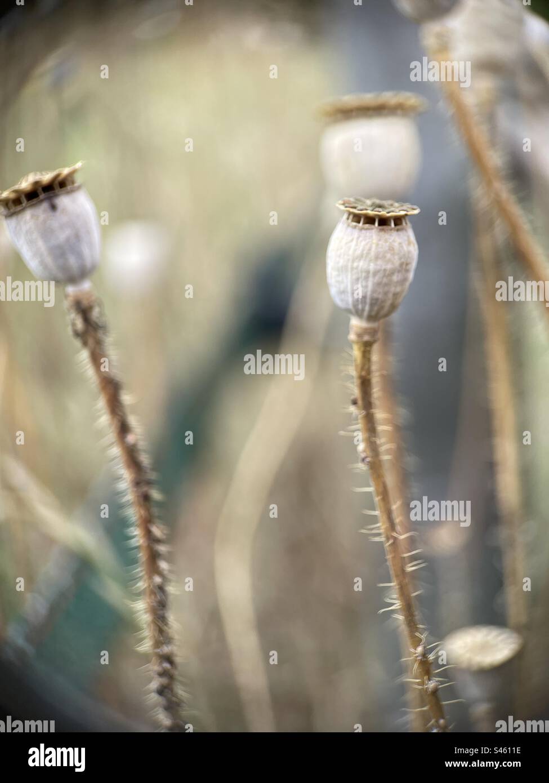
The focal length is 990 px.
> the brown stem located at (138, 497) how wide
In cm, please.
0.2 centimetres
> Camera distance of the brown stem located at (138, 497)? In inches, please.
4.3 inches
